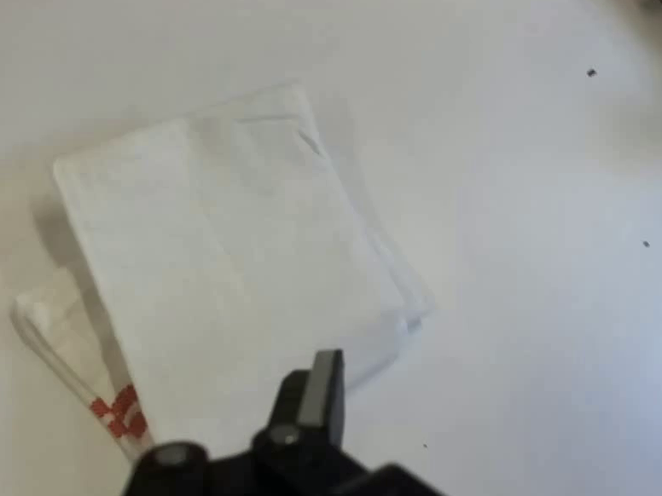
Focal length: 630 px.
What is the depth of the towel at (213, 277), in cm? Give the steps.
Real span ≈ 16.4 cm
Edge pixels: (112, 319), (374, 213)
Span in pixels = √((374 - 112)² + (319 - 213)²) = 283 px
Depth = focal length × real span / span in pixels = 630 × 16.4 / 283 = 36.5 cm
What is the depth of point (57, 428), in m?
0.31
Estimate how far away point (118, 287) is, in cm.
34.6
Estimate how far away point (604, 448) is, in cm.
36.0
